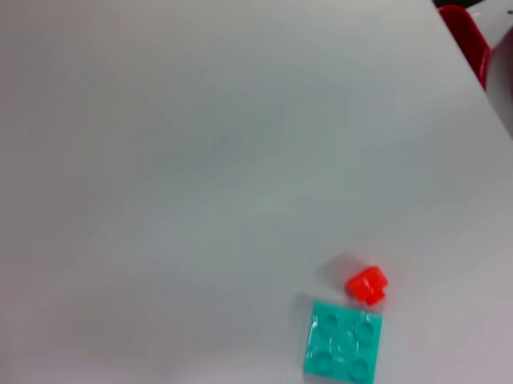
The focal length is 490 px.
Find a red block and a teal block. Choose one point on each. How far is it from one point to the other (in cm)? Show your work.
Red block: at (366, 283), depth ≈ 21.7 cm
Teal block: at (345, 349), depth ≈ 21.5 cm
Offset in the image plane ≈ 3.0 cm
Depth offset = 21.7 - 21.5 = 0.2 cm
Distance = sqrt(offset in the image plane^2 + depth offset^2) = sqrt(3.0^2 + 0.2^2) = 3.0 cm
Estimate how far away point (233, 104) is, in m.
0.25
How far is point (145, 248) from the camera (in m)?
0.24
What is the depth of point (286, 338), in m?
0.23
